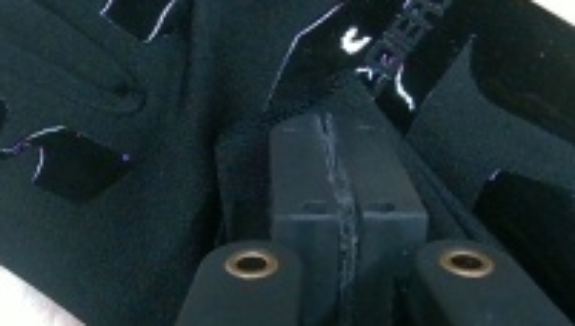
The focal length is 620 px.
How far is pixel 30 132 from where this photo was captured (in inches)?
4.35

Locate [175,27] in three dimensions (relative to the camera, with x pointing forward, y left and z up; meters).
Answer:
(0.125, 0.022, 0.027)

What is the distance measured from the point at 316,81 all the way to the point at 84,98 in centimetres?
4.4

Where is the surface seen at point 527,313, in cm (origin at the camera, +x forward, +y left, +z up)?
(6.6, -2.6, -1.6)

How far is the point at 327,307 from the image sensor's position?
0.086m

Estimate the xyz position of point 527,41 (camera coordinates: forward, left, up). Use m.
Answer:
(0.121, -0.046, 0.023)

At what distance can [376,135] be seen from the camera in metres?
0.106

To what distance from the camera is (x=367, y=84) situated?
4.66 inches

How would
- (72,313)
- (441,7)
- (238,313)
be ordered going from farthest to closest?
(441,7) → (72,313) → (238,313)

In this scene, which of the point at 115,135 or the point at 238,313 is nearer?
the point at 238,313

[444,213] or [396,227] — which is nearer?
[396,227]

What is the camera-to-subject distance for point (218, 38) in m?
0.124

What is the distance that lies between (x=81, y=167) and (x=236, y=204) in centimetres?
2.9

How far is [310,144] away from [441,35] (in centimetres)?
3.8

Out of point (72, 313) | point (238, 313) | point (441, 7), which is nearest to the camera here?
point (238, 313)

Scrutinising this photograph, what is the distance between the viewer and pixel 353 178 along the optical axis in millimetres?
93

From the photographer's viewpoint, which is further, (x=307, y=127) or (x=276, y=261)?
(x=307, y=127)

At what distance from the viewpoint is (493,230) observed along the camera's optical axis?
0.105 meters

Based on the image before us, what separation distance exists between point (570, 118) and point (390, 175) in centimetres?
4.3

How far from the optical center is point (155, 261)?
102 mm

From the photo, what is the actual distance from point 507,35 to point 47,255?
94mm

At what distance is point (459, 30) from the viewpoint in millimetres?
121

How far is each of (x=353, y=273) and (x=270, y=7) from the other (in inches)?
2.42
